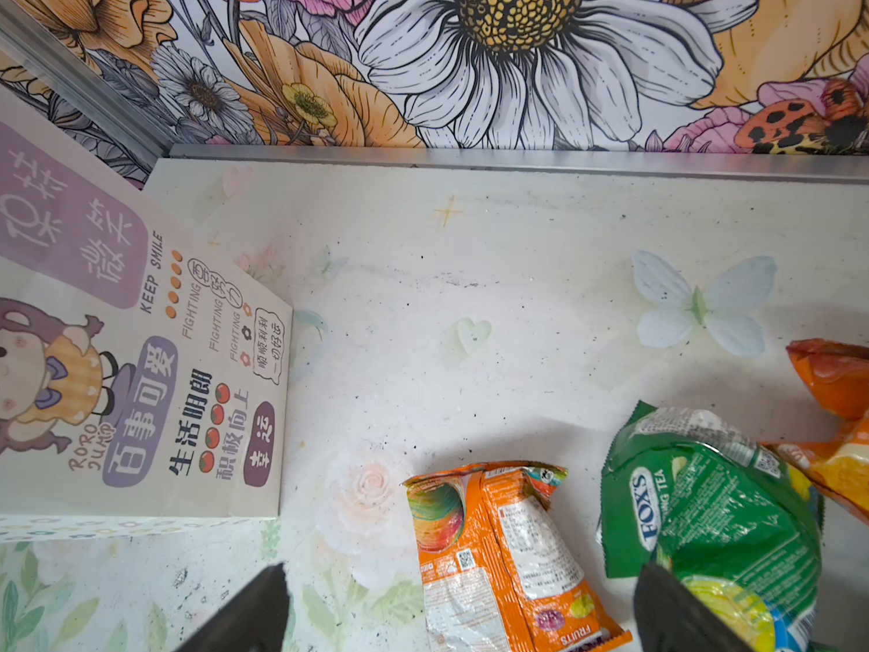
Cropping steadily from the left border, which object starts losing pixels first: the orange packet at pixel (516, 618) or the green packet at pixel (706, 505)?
the orange packet
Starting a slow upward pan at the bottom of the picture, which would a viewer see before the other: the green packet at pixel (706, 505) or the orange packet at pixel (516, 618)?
the orange packet
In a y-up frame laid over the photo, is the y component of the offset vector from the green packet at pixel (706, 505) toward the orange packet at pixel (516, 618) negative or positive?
negative
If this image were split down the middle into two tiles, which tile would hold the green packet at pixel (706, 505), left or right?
right
